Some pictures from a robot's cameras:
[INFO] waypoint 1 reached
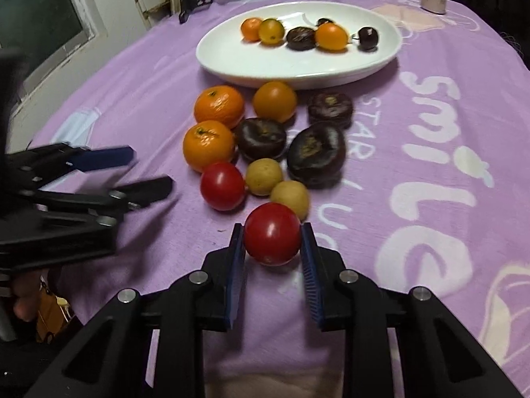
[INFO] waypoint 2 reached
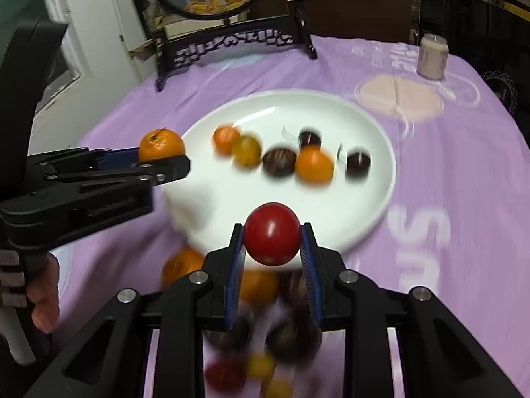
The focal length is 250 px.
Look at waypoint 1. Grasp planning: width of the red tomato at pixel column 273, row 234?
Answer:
approximately 2.6 cm
